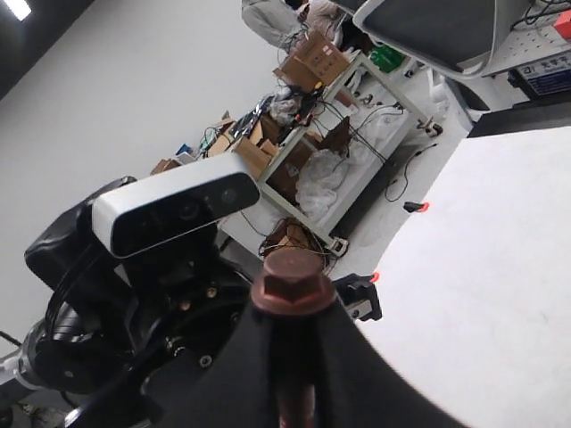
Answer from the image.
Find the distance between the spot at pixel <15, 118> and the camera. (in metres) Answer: Depth: 3.446 metres.
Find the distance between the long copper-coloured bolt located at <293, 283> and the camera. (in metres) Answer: Depth: 0.096 metres.
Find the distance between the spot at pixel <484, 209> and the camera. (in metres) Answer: Depth: 0.641 metres.
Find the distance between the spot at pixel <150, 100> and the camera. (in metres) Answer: Depth: 3.658 metres.
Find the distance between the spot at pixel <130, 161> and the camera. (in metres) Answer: Depth: 3.644 metres.
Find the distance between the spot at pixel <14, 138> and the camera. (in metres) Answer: Depth: 3.445 metres.
